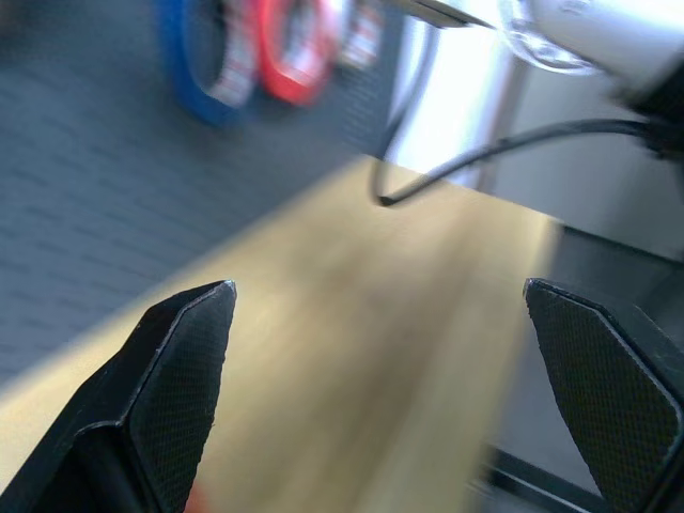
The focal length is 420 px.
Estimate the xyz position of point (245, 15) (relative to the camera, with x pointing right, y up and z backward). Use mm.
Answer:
(-75, 193, -328)

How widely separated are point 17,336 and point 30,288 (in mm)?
37

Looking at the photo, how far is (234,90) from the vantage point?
14.54 inches

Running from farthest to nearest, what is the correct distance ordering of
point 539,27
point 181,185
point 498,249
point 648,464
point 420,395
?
1. point 498,249
2. point 181,185
3. point 420,395
4. point 539,27
5. point 648,464

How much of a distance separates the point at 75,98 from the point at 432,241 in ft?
1.163

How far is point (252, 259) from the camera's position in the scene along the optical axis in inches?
15.78

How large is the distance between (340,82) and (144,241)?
32.7cm

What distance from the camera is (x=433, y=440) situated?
0.915 feet

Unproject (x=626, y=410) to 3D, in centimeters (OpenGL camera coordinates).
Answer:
(4.6, -2.4, -6.7)

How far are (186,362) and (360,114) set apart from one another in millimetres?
601

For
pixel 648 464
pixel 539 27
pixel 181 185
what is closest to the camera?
pixel 648 464

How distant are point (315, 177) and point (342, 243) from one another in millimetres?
136

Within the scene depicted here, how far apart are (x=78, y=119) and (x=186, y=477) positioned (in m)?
0.272

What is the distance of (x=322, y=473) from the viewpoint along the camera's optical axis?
0.253 m

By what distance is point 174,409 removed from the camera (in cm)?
6.9

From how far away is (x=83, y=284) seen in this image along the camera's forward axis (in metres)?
0.321

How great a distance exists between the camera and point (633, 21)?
190 mm

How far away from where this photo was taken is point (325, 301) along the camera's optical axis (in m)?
0.372

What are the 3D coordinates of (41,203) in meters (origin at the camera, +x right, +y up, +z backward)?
(-0.193, 0.036, -0.269)

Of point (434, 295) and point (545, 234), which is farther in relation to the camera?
point (545, 234)

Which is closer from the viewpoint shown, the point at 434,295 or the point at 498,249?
the point at 434,295

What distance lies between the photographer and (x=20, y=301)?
28.6 cm

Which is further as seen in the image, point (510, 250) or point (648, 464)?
point (510, 250)
